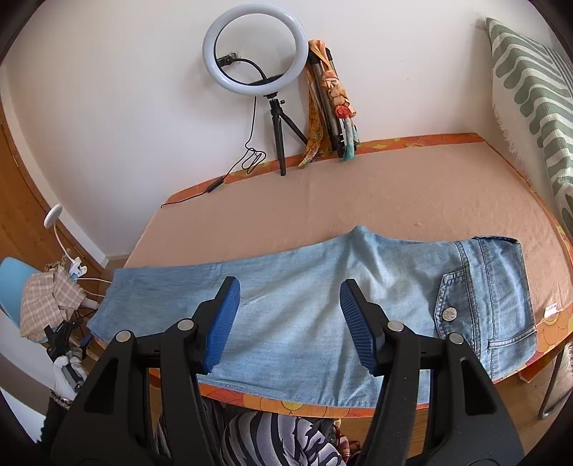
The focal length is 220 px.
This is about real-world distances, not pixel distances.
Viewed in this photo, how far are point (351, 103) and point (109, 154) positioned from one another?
0.974 m

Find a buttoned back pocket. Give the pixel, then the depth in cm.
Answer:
(453, 308), 20.2 cm

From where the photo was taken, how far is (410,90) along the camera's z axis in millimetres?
466

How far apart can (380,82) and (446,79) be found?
0.720ft

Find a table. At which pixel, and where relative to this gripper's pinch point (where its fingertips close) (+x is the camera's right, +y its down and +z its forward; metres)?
[358, 194], offset (0.146, -0.108, 0.317)

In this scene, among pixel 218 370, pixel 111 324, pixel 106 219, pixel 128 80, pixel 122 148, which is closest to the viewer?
pixel 218 370

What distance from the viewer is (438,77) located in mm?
411

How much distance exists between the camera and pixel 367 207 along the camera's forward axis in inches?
16.12

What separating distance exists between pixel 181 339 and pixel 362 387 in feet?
0.730

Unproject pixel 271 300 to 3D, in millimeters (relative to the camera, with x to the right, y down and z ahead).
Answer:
(-26, 108, 319)

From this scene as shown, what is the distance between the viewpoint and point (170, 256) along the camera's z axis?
1.662ft

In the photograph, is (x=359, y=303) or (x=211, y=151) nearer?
(x=359, y=303)

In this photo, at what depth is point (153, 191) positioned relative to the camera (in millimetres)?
806

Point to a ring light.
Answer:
(255, 48)

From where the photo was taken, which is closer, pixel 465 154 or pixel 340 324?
pixel 340 324

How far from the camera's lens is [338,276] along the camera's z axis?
31.3cm

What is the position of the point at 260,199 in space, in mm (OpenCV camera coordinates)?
(-70, -72, 548)

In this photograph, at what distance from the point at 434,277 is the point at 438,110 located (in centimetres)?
54.8

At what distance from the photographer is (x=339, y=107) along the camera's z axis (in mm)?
458

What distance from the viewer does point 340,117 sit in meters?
0.477
